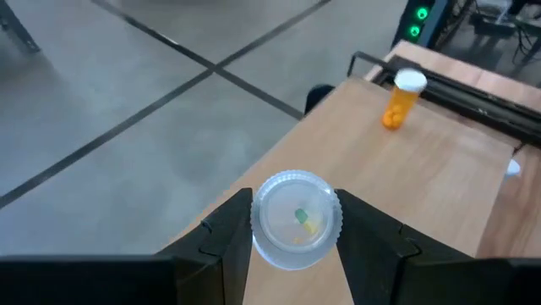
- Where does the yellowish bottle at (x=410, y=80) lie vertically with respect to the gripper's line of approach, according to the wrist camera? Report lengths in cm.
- up by 3.4 cm
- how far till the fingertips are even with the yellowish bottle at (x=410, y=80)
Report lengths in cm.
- 16.7 cm
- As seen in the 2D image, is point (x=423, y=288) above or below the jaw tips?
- below
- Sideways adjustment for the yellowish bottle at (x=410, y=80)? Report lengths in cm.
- right by 11.9 cm
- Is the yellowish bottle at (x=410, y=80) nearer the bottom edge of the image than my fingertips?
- no
